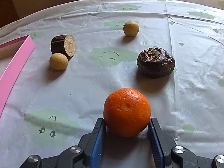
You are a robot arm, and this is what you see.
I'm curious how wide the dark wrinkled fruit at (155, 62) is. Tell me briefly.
roughly 4.3 centimetres
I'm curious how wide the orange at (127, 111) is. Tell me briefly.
roughly 3.8 centimetres
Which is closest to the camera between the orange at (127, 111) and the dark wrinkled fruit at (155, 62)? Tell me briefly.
The closer one is the orange.
